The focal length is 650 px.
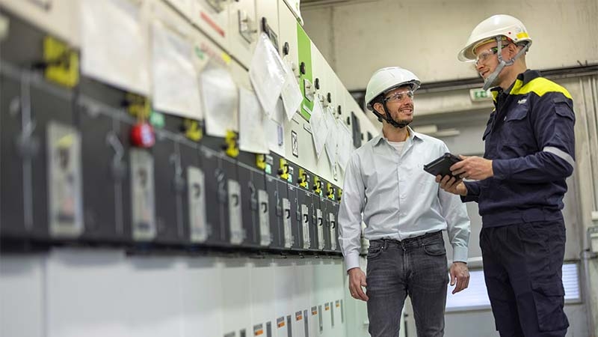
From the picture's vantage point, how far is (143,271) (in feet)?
5.00

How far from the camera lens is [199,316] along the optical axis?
1.81 metres

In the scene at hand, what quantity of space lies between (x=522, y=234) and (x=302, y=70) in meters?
1.42

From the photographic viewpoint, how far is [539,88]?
2.54m

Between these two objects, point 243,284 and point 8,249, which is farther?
point 243,284

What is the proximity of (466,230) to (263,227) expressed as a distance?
111 centimetres

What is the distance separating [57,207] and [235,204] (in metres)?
0.92

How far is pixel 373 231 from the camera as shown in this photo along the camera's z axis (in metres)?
2.95

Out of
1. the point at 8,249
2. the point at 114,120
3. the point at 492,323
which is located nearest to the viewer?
the point at 8,249

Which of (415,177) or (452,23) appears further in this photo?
(452,23)

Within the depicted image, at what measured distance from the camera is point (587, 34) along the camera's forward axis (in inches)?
257

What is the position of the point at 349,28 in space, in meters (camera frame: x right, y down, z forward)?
(0.55, -1.51, 7.01)

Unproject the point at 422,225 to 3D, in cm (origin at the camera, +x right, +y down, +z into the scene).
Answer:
(55, 25, 288)

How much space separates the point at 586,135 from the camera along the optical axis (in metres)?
6.46

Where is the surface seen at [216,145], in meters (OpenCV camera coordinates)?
(-0.25, -0.07, 1.95)

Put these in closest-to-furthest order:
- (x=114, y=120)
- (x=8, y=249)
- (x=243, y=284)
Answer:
1. (x=8, y=249)
2. (x=114, y=120)
3. (x=243, y=284)

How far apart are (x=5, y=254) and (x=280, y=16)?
2105 millimetres

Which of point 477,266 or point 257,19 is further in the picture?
point 477,266

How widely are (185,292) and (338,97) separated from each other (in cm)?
301

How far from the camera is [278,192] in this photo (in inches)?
104

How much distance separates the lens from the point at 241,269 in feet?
7.29

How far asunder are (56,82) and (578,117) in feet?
20.4

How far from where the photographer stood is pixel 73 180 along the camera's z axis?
121 cm
